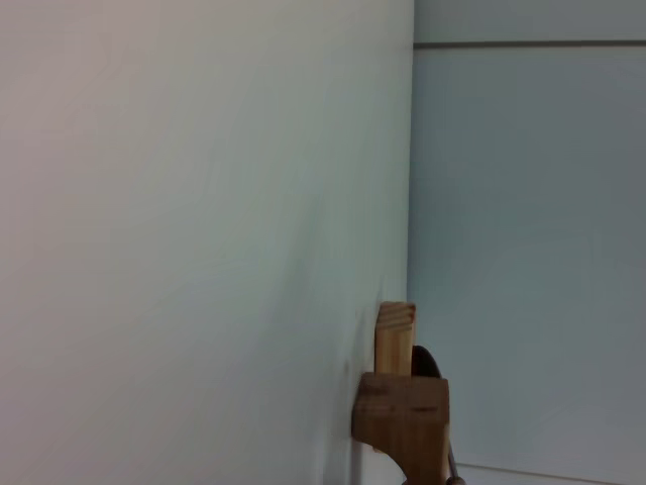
viewer distance to the spot at pixel x=510, y=448 = 22.3 in
3D dist the spot at pixel x=544, y=378 to the spot at pixel x=435, y=326 = 3.9 in
depth at the spot at pixel x=435, y=326 = 20.7 in
measured depth of the spot at pixel x=544, y=378 = 20.5 in
camera depth of the spot at pixel x=342, y=247 = 6.6 in
the spot at pixel x=288, y=287 or the spot at pixel x=579, y=227 nearer camera = the spot at pixel x=288, y=287
lens-to-spot at pixel x=438, y=329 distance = 20.7 in
